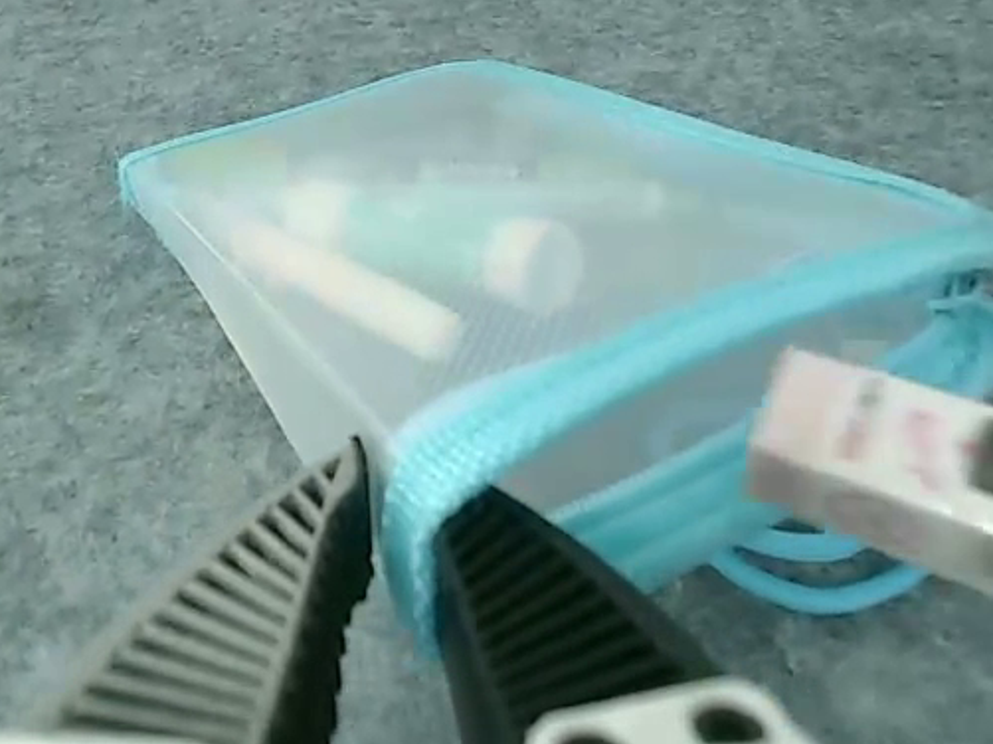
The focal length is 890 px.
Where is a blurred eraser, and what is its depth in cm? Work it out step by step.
Position in the image: (934, 471)
Opposite edges: (918, 564), (966, 399)
Size in the image = √((966 - 918)² + (564 - 399)²) = 172 px
Physical size ≈ 2.0 cm
Depth = focal length · physical size / size in the image = 890 · 2.0 / 172 = 10.3 cm
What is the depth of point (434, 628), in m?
0.107
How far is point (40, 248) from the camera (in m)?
0.282
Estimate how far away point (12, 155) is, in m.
0.313
